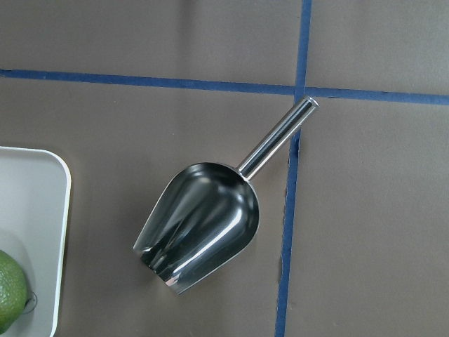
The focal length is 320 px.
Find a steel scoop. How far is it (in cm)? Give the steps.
Location: (203, 219)
Opposite edges: (152, 269), (317, 103)
Apparent size = √((317 − 152)² + (269 − 103)²) = 234 px
Real size ≈ 23.5 cm
Depth = focal length × real size / apparent size = 320 × 23.5 / 234 = 32.1 cm
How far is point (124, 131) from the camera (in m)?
0.365
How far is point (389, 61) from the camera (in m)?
0.347
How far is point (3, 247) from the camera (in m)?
0.367
